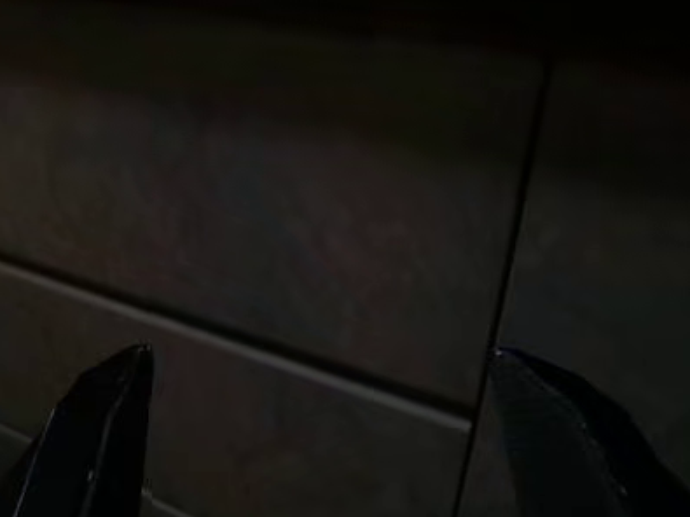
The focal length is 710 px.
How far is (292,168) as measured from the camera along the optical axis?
311mm

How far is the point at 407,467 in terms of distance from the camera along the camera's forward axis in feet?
1.327

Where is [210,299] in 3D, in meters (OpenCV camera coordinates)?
(-0.075, 0.023, 0.391)

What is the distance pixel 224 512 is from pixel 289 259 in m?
0.282

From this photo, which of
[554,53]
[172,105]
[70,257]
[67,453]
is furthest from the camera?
[70,257]

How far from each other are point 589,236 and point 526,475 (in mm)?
189

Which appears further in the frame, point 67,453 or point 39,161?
point 39,161

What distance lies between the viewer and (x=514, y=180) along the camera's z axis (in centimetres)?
27.2

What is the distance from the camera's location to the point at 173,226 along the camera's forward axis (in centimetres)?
36.7

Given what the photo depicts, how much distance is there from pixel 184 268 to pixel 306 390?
98 mm

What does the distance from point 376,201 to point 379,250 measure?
26mm

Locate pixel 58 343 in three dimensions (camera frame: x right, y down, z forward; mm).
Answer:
(-207, 61, 493)

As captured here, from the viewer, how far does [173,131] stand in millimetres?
327

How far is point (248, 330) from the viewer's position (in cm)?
39.4

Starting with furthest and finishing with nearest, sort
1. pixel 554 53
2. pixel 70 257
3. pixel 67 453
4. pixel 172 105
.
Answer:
pixel 70 257, pixel 172 105, pixel 554 53, pixel 67 453

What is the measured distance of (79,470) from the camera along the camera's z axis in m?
0.074

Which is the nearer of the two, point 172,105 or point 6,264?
point 172,105

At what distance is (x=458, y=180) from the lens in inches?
11.09

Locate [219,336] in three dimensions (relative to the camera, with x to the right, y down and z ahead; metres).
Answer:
(-0.073, 0.045, 0.406)

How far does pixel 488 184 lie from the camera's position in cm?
27.8

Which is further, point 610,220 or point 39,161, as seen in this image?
point 39,161

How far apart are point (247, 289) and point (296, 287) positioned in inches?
1.24

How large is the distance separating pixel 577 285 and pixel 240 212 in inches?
6.04
